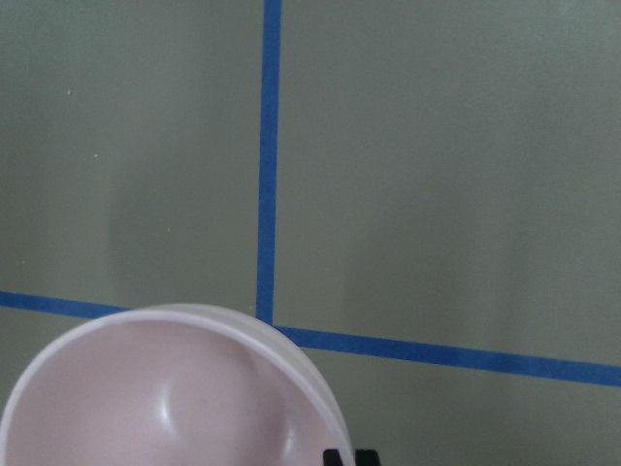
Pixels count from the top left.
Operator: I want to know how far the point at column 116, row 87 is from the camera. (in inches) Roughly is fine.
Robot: The depth is 10 inches.
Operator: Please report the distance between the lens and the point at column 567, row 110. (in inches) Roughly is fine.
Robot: About 8 inches.
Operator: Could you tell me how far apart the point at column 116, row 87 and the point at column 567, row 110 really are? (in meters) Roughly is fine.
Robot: Straight line: 0.24 meters.
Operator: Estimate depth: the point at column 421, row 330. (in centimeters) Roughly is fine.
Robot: Around 23 centimeters.
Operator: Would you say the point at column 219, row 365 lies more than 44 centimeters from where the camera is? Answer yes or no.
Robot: no
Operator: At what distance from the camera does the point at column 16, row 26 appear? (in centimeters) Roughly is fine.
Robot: Roughly 28 centimeters.
